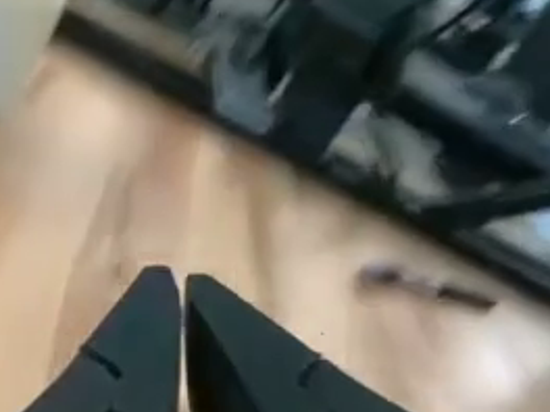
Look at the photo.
### distance from camera to the point at (38, 379) in mm?
Somewhere near 243 millimetres.

### Which would the camera see as farther away: the point at (190, 238) or the point at (167, 50)?
The point at (167, 50) is further away.

### Tell me the distance from the viewpoint to the point at (428, 65). (in mm)
Estimated at 1080 millimetres.

### Which is the more faraway one, the point at (444, 105) or the point at (363, 396)?
That would be the point at (444, 105).

